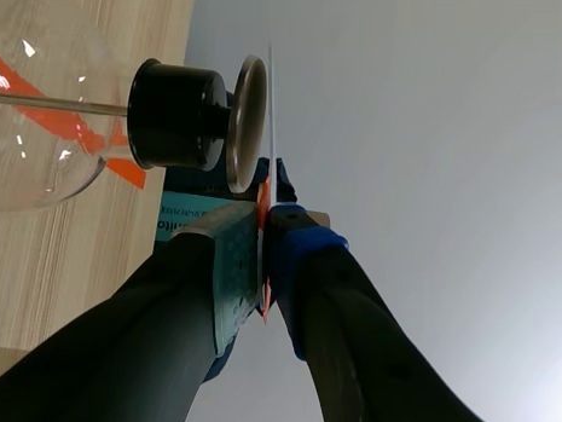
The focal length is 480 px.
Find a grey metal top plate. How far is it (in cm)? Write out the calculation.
Position in the image: (247, 122)
Opposite edges: (235, 193), (257, 58)
Size in the image = √((257 − 235)² + (193 − 58)²) = 137 px
True size ≈ 4.6 cm
Distance from the camera = focal length × true size / size in the image = 480 × 4.6 / 137 = 16.1 cm
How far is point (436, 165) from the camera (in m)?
1.118
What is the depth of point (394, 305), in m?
1.334
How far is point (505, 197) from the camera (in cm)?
114.4
